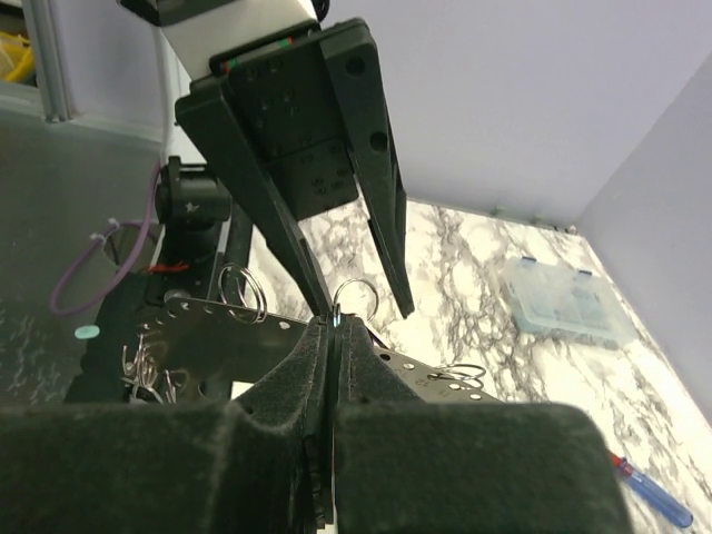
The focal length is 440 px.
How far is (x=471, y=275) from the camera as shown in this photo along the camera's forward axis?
739mm

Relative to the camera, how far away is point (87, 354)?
45.5cm

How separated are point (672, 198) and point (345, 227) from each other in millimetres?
594

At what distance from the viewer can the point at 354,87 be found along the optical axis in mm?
176

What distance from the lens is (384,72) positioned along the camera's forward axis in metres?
0.723

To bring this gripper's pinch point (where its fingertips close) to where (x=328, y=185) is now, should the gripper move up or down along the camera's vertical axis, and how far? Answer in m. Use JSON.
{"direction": "up", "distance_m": 0.063}

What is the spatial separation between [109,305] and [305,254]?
0.393 meters

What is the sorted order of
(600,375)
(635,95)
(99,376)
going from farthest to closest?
(635,95) > (600,375) > (99,376)

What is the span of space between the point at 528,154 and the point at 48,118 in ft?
2.794

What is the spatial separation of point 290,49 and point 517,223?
874mm

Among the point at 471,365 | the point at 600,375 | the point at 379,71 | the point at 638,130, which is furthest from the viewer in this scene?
the point at 638,130

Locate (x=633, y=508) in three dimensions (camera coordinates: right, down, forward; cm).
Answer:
(33.0, 28.8, 51.9)

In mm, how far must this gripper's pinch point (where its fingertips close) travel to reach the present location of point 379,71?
103

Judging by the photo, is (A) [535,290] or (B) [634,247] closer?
(A) [535,290]

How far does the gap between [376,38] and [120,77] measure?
414 millimetres

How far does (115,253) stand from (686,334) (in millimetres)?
886

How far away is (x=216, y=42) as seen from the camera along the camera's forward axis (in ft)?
0.573

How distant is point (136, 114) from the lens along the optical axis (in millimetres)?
737

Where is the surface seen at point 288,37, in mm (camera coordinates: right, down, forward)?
(-29, -96, 178)

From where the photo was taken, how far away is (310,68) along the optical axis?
178 mm

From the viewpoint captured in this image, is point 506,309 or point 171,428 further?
point 506,309

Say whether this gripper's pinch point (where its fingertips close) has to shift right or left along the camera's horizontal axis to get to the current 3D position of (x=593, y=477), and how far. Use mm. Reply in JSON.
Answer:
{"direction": "right", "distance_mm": 22}

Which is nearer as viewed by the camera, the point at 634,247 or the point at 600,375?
the point at 600,375

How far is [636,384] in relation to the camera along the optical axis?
0.674 m

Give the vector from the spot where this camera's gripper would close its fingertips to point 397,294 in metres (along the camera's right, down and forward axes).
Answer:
(0.024, -0.008, 0.057)

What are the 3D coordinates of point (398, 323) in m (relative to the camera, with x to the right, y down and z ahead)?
(0.056, 0.075, 0.616)

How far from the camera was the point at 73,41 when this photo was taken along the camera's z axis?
2.132 ft
